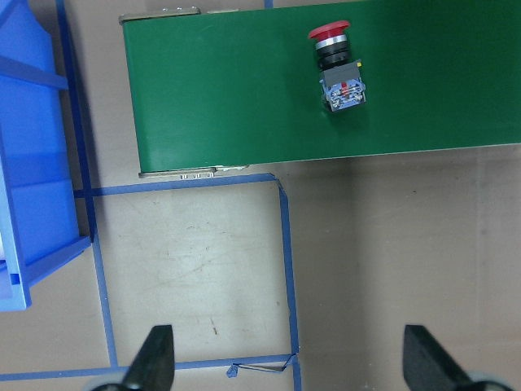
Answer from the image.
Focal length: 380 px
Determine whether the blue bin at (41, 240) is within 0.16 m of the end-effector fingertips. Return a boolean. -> False
